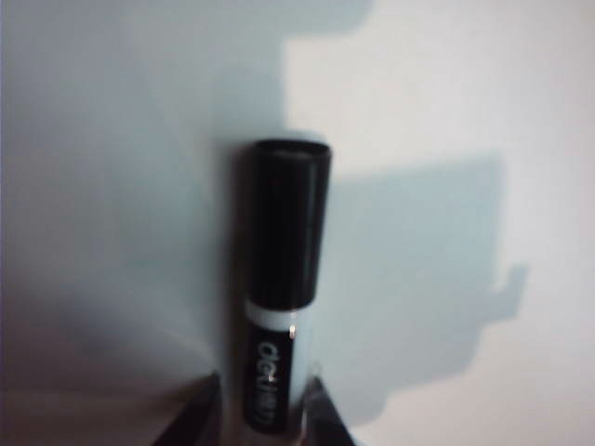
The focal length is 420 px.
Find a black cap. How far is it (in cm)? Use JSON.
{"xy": [292, 167], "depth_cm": 7.2}
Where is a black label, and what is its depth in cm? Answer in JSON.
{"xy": [270, 347], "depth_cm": 8.6}
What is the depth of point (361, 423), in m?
0.120
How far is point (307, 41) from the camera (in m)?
0.075
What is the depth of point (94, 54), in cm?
6.7
